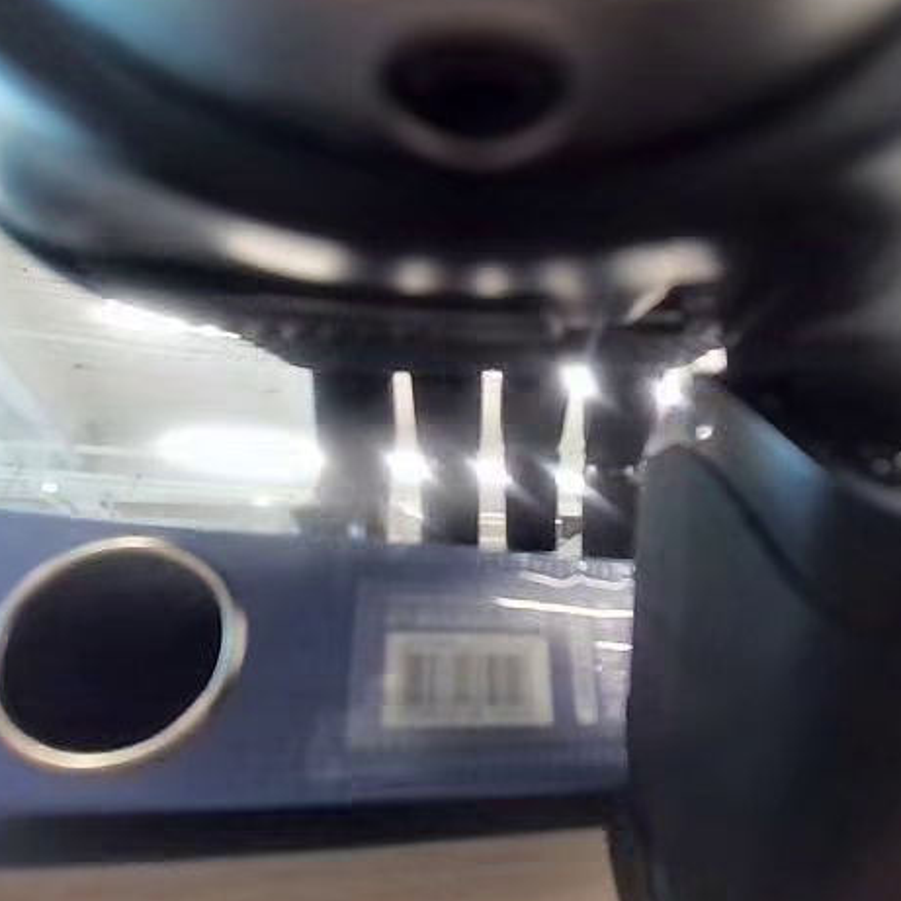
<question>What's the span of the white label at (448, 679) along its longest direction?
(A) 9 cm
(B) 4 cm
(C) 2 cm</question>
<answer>C</answer>
